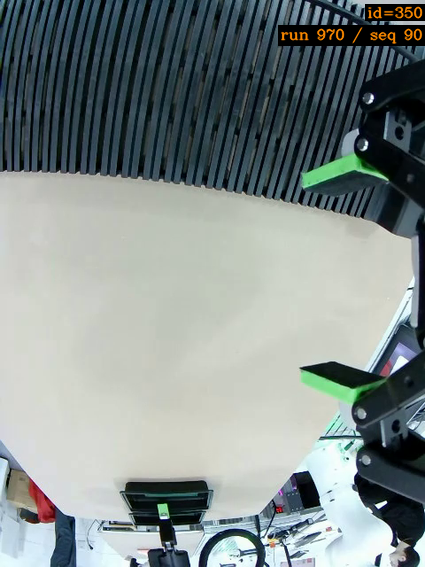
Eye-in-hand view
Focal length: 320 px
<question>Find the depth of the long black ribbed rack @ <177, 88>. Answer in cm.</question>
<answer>About 19.0 cm.</answer>
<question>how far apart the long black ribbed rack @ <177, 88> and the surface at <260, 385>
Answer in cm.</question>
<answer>About 35.5 cm.</answer>
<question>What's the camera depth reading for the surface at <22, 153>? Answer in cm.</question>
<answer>About 19.3 cm.</answer>
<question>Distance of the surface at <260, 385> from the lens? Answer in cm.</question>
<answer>About 40.5 cm.</answer>
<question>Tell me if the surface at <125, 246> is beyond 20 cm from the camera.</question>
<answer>Yes.</answer>
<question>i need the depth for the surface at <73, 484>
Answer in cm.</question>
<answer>About 54.4 cm.</answer>
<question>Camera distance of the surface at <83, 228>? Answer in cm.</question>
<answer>About 25.6 cm.</answer>
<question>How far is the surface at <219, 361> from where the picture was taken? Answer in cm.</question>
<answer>About 37.0 cm.</answer>
